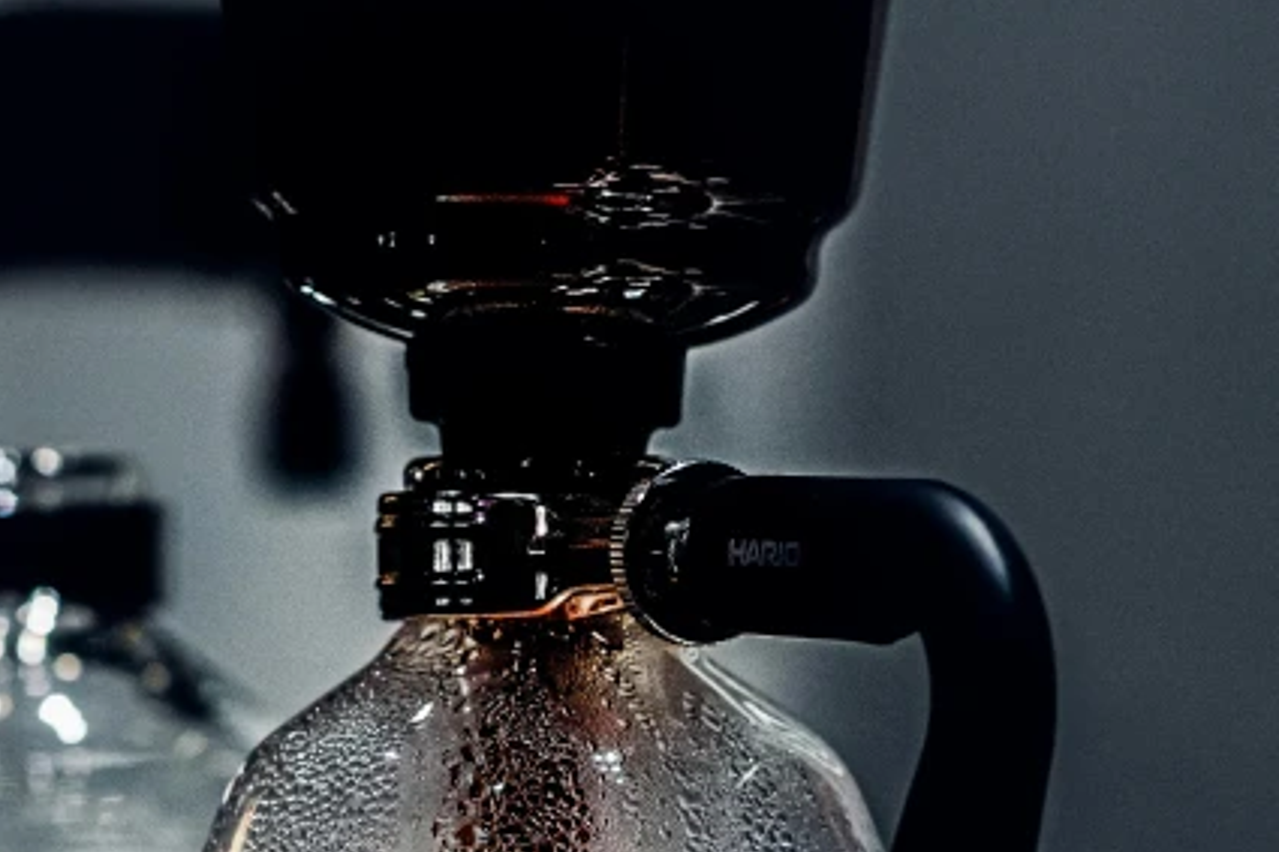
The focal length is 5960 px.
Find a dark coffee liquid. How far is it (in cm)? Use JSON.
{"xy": [555, 106], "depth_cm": 73.2}
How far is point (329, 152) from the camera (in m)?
0.749
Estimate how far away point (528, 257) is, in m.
0.745
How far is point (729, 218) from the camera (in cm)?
74.8
